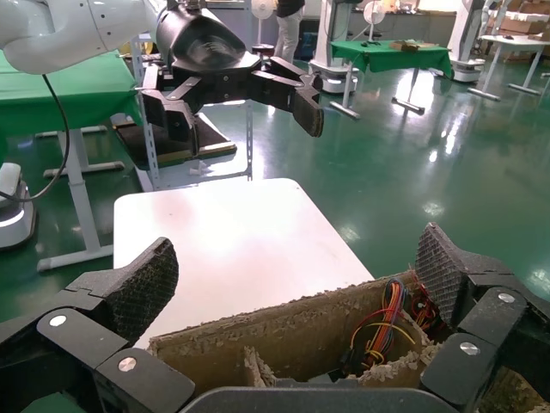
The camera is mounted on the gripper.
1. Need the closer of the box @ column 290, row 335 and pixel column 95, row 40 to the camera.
That would be the box @ column 290, row 335.
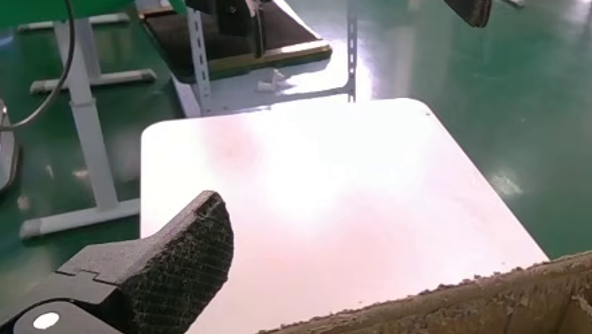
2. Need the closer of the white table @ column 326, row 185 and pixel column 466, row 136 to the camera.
That would be the white table @ column 326, row 185.
